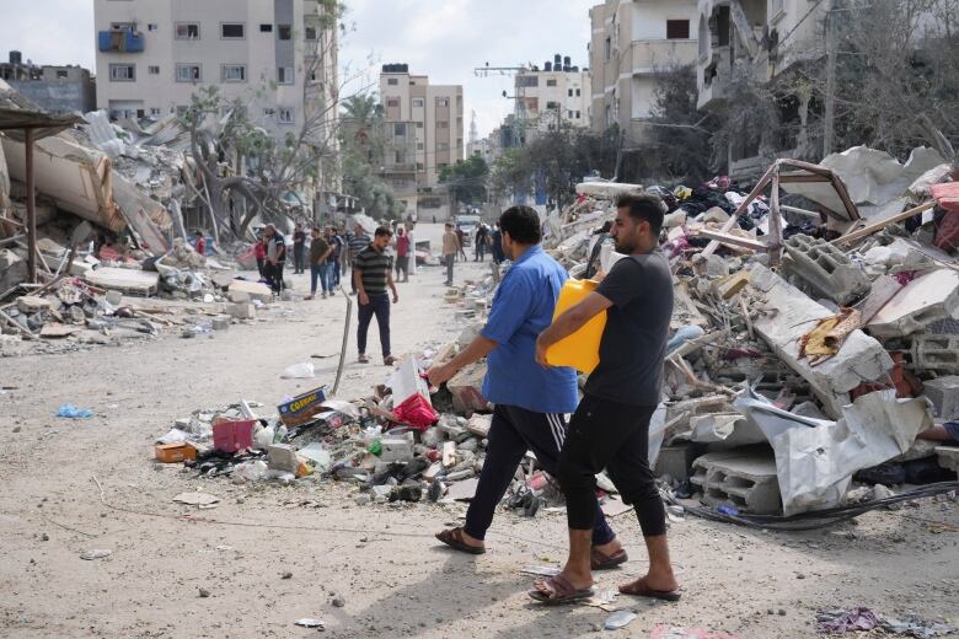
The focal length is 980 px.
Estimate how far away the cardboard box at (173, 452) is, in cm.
677.7
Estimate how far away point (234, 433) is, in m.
6.76
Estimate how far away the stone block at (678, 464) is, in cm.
608.2
